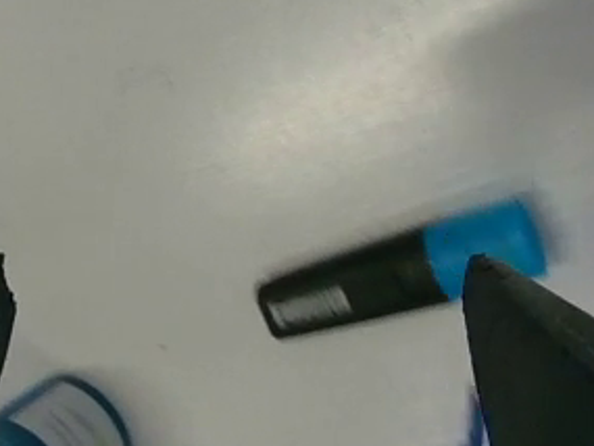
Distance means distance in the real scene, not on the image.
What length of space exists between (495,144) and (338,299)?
76 mm

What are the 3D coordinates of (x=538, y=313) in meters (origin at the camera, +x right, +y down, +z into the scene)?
(0.033, 0.012, 0.114)

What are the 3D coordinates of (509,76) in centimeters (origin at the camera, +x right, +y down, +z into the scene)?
(6.6, -4.6, 25.4)

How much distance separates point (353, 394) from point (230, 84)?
12.5 centimetres

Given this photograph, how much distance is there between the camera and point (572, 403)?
0.099 metres

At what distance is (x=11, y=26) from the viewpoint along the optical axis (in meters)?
0.332

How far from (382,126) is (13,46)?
16.4 cm

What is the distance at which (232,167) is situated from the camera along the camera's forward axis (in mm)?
306

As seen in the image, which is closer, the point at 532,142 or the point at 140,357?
the point at 532,142

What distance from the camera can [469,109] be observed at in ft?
0.860

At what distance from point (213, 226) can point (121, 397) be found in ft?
0.331

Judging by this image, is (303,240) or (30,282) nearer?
(303,240)

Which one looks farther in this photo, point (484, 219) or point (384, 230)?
point (384, 230)

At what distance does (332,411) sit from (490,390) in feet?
0.626

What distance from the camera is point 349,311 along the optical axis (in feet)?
0.947

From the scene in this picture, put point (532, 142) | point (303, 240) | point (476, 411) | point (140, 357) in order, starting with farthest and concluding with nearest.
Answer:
point (140, 357), point (303, 240), point (476, 411), point (532, 142)

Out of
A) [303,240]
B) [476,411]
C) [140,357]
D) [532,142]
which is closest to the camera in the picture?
[532,142]

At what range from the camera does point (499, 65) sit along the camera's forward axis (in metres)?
0.254

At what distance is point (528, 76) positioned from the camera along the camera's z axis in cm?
25.2

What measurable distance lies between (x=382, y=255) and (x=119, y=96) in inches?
4.83

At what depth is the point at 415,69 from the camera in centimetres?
26.6

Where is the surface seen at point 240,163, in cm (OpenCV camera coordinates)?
(-2.1, -2.2, 30.4)

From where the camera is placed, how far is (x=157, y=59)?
30.6 cm
